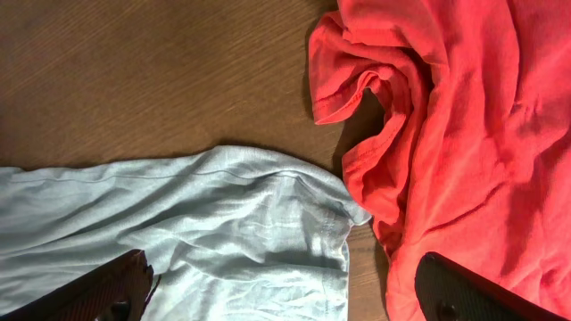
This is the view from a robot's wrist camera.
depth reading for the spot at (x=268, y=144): 24.8 cm
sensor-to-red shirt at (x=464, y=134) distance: 21.0 cm
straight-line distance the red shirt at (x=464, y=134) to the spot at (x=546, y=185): 6.6 cm
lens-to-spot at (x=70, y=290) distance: 6.5 cm
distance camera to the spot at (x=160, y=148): 26.3 cm
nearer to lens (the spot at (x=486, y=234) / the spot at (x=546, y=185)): the spot at (x=546, y=185)
